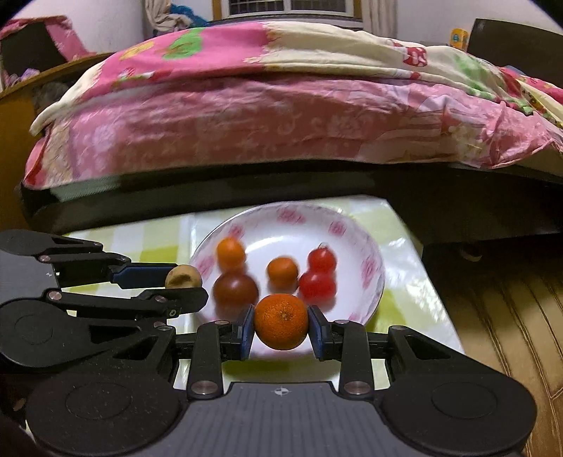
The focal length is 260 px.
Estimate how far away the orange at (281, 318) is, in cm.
13.7
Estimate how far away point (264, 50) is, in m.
0.29
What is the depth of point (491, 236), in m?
0.42
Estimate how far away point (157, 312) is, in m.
0.12
